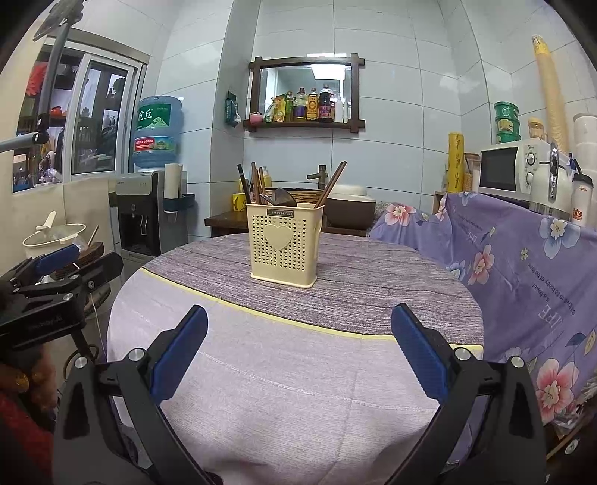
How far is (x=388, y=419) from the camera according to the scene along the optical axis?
0.516 feet

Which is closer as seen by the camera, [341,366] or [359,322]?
[341,366]

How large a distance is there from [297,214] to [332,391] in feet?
0.949

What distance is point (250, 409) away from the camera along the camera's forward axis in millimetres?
174

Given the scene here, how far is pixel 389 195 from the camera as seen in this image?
1.351m

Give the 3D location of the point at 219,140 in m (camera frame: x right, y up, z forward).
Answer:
(-0.441, 0.561, 1.138)

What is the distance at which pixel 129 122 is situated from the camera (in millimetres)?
940

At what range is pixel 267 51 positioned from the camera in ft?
4.012

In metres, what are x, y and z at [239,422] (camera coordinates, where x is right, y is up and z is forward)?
(-0.054, -0.167, 0.156)

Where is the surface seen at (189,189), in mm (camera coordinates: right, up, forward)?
(-608, 286, 1152)

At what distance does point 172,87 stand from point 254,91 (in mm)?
558

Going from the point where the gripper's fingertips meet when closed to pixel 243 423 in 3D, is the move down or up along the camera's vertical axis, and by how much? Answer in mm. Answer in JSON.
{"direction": "down", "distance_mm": 131}

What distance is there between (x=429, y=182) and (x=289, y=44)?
1.366 meters

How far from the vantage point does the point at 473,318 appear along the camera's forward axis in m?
0.304

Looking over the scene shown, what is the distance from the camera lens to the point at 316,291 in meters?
0.429

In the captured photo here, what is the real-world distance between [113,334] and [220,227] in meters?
0.903

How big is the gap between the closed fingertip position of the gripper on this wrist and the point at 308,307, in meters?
0.257

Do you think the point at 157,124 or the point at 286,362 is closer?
the point at 286,362

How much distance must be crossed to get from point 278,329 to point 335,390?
13.3 cm

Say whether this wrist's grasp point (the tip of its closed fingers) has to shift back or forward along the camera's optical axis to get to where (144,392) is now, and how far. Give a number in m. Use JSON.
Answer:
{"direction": "back", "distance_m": 0.084}

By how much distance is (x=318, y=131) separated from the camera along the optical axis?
133.1 cm

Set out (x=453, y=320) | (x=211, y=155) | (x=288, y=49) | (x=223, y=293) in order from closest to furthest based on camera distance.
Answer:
(x=453, y=320), (x=223, y=293), (x=211, y=155), (x=288, y=49)

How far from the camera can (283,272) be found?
448 millimetres

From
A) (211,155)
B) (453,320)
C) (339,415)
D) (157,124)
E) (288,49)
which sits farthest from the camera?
(288,49)

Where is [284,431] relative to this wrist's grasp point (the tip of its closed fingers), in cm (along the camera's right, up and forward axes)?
(-1.4, -13.2, 2.2)

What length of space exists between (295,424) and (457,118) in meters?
1.737
